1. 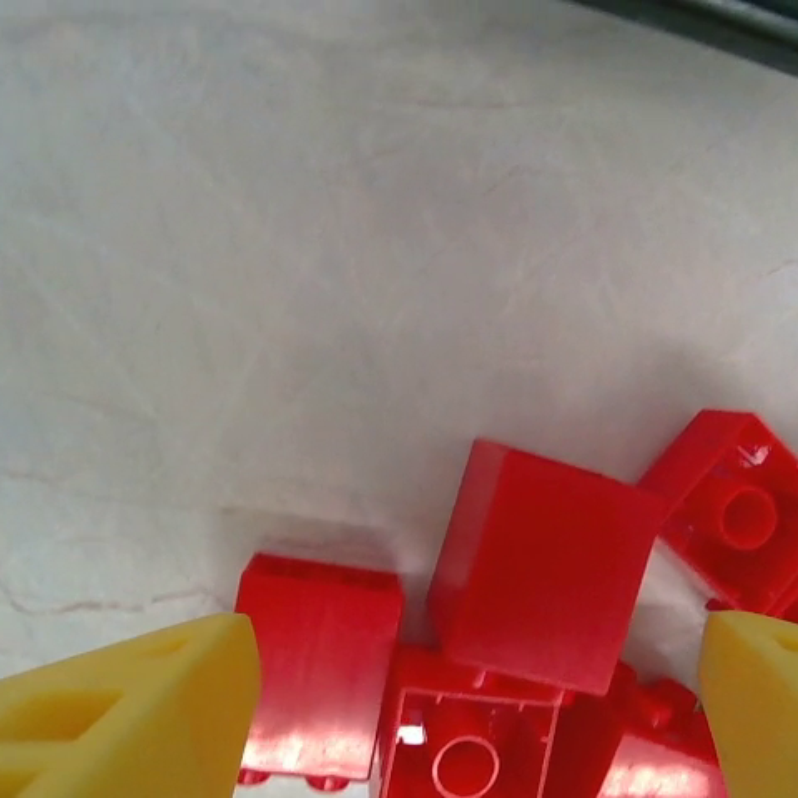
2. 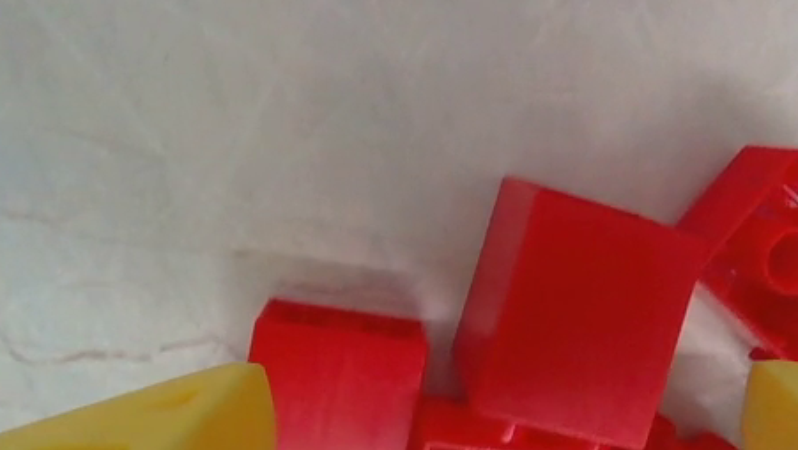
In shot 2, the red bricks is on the right.
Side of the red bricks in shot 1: right.
